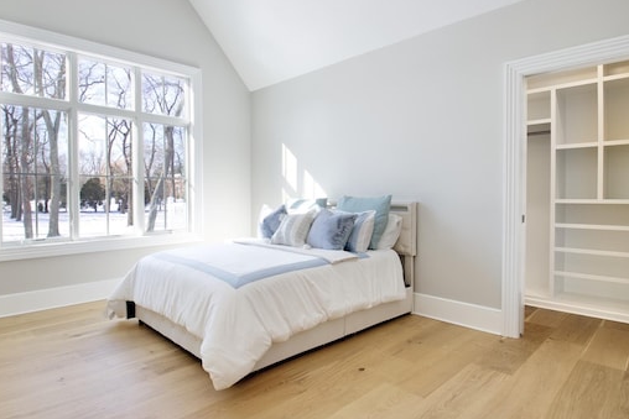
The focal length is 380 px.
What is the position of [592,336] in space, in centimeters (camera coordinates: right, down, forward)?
(202, 93, 296)

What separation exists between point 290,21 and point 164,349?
10.7ft

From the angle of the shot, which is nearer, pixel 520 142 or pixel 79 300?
pixel 520 142

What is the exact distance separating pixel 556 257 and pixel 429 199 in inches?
65.5

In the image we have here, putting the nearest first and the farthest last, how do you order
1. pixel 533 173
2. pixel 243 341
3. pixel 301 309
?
pixel 243 341 → pixel 301 309 → pixel 533 173

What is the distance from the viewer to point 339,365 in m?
2.35

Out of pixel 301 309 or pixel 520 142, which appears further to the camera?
pixel 520 142

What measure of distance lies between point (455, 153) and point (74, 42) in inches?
140

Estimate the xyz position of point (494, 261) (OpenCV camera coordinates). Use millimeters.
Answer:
(1357, 396, 3013)

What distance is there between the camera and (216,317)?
2020 mm

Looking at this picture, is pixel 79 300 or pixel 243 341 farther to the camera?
pixel 79 300

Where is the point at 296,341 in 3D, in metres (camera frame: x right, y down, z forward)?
(-0.12, 0.84, 2.40)

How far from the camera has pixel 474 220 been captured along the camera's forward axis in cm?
311

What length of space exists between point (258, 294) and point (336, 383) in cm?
65

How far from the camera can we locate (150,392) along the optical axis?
1.94 metres

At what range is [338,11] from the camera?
3503mm

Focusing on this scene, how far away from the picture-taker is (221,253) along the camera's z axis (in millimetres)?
2796

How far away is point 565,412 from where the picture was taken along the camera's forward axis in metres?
1.92

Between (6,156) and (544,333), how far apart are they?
15.1 ft

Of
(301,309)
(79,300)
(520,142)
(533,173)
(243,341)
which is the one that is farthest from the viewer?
(533,173)

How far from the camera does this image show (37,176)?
10.7 feet

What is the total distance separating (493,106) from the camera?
2984 mm

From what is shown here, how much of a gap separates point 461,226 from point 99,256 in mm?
3364
